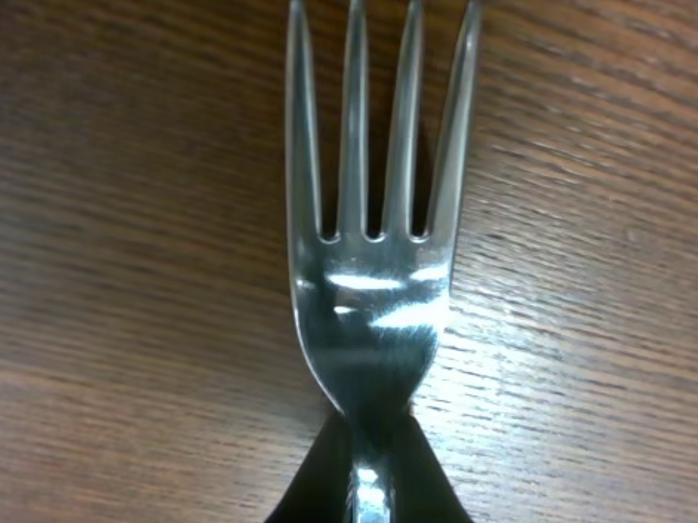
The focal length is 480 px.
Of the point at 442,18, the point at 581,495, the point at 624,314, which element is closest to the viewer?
the point at 442,18

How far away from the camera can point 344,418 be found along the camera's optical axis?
8.7 centimetres

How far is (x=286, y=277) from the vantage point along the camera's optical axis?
8.3cm

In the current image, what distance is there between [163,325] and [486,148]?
2.47 inches

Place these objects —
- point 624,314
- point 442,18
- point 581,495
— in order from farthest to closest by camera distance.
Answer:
point 581,495
point 624,314
point 442,18

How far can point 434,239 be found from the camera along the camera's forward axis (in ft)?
0.26

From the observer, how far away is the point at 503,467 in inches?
4.08

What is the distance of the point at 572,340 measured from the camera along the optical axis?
9.0cm

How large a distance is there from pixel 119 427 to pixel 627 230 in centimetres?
10.2

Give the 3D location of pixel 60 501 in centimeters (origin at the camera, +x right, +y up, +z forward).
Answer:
(-6.1, -5.1, 10.4)

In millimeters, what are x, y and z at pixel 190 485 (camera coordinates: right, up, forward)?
(-33, -47, 103)

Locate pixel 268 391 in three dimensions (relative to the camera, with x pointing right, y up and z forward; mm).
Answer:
(-15, -25, 93)

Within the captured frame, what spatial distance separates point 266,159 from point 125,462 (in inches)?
2.78

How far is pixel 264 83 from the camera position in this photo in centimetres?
7.0

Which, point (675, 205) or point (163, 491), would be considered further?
point (163, 491)

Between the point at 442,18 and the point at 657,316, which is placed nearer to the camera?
the point at 442,18

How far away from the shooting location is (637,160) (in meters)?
0.08

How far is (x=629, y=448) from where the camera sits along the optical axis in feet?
0.34

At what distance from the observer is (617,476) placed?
0.11 m

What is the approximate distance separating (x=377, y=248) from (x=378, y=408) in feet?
0.10

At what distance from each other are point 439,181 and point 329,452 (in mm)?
46

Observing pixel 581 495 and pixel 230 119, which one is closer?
pixel 230 119
